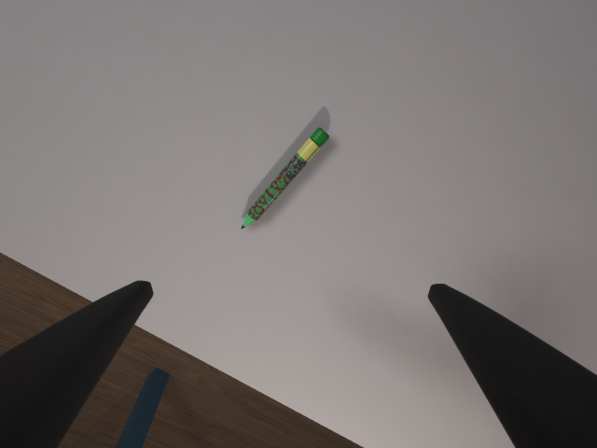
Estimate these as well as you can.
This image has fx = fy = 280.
The photo places the pen seen at x=286, y=175 at a depth of 181 mm.
The distance between the camera and point x=595, y=205 comes out to 214 mm.
Along the camera's viewing axis, point x=196, y=329 is 254 mm out.
